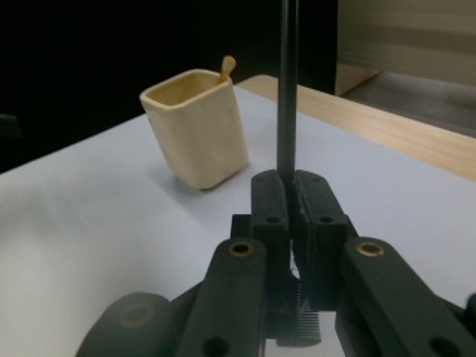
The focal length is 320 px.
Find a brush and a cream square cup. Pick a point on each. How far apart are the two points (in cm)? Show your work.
Brush: at (228, 61), depth ≈ 32.3 cm
Cream square cup: at (191, 104), depth ≈ 31.0 cm
Gap in the image plane ≈ 5.8 cm
Depth gap = 32.3 - 31.0 = 1.3 cm
Distance = √(gap in the image plane² + depth gap²) = √(5.8² + 1.3²) = 5.9 cm
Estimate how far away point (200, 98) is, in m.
0.31
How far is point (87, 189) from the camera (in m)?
0.43
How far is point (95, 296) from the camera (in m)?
0.28
